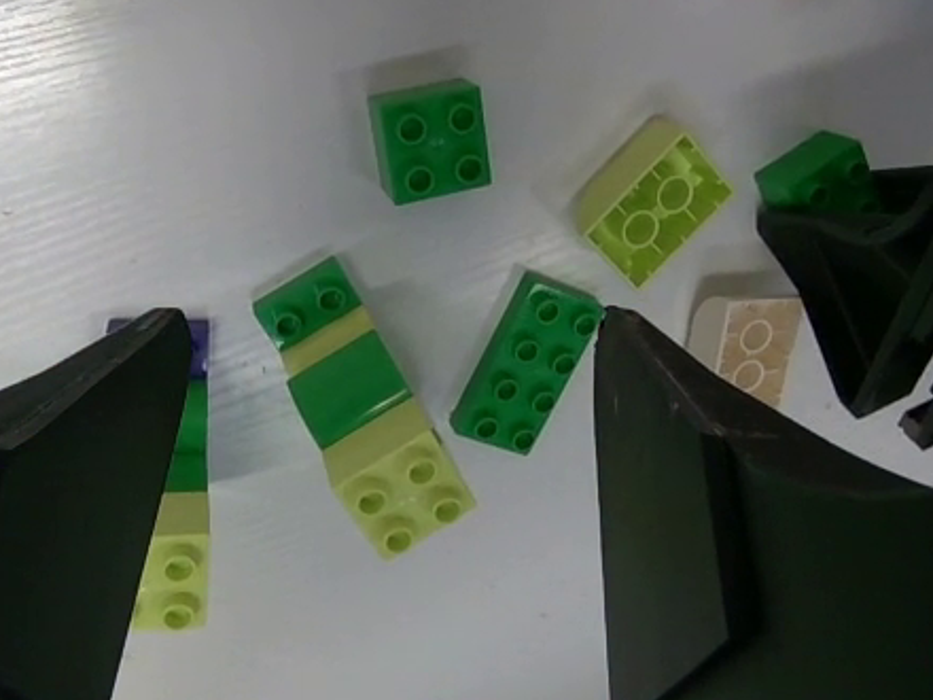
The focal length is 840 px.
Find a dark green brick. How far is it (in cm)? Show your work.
Position in the image: (355, 385)
Edges: (303, 417), (393, 361)
Span in pixels = sqrt((393 - 303)**2 + (417 - 361)**2) = 106 px
Physical span ~ 3.1 cm
Distance from the camera = focal length * physical span / span in pixels = 840 * 3.1 / 106 = 24.6 cm
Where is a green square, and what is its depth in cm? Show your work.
Position in the image: (429, 130)
Edges: (377, 152), (485, 130)
Span in pixels = sqrt((485 - 377)**2 + (152 - 130)**2) = 110 px
Physical span ~ 3.4 cm
Distance from the camera = focal length * physical span / span in pixels = 840 * 3.4 / 110 = 26.0 cm
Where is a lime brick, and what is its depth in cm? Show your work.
Position in the image: (397, 480)
Edges: (364, 427), (429, 534)
Span in pixels = sqrt((429 - 364)**2 + (534 - 427)**2) = 125 px
Physical span ~ 3.5 cm
Distance from the camera = focal length * physical span / span in pixels = 840 * 3.5 / 125 = 23.5 cm
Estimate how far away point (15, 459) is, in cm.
8.5
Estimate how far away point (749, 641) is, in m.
0.07
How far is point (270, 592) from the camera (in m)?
0.31
